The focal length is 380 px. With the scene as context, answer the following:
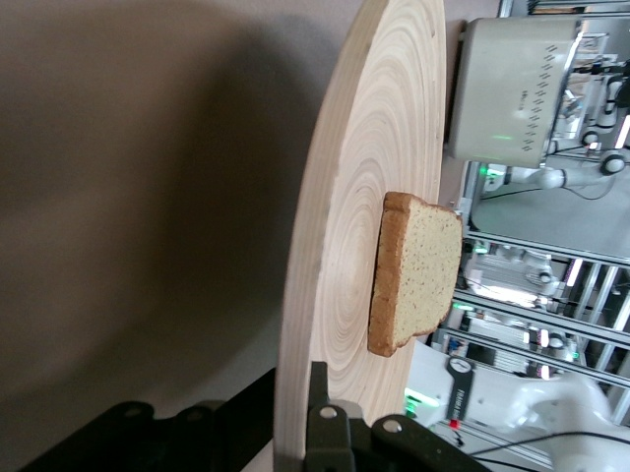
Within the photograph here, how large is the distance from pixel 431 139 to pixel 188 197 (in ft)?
0.636

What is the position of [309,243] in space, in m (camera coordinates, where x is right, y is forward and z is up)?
(-0.002, 0.101, -0.001)

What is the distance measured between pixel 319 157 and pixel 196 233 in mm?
89

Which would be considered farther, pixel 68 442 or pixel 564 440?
pixel 564 440

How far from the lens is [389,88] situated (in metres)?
0.193

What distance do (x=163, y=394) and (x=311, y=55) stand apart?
202 mm

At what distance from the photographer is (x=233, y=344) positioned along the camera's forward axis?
0.723 feet

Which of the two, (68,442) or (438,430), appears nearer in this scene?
(68,442)

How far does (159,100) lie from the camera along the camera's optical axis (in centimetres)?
14.2

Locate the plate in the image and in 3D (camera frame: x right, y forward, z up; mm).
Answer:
(364, 197), at (26, 210, 24)

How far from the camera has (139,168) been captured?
0.140 m

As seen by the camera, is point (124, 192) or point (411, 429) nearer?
point (411, 429)

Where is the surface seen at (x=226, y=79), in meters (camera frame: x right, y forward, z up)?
(-0.040, 0.167, 0.071)

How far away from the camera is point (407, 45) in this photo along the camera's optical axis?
0.192 meters

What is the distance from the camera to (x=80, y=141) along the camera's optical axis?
120 mm

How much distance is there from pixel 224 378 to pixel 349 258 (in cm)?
10.1

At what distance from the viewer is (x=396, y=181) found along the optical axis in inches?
9.74

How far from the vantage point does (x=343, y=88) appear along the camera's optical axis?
11.1cm

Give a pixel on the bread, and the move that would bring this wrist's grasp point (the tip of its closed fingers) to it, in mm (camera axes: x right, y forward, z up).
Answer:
(418, 270), offset (80, 100, 41)

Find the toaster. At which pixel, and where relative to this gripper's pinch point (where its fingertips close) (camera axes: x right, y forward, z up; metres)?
(512, 88), offset (0.333, 0.463, 0.314)
